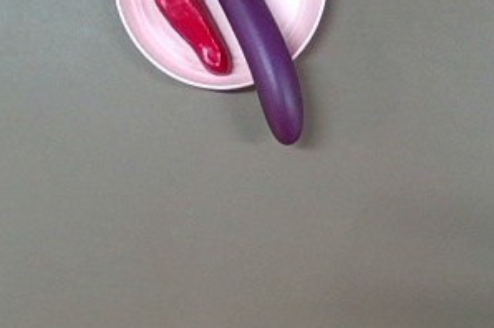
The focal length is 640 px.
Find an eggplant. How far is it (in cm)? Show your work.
Position in the image: (254, 25)
Edges: (227, 19), (265, 2)
Apparent size = √((265 - 227)² + (19 - 2)²) = 42 px
Real size ≈ 3.7 cm
Distance from the camera = focal length × real size / apparent size = 640 × 3.7 / 42 = 56.4 cm
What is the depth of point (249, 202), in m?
0.658
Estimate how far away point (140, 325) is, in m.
0.687
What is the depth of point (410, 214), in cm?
65.6
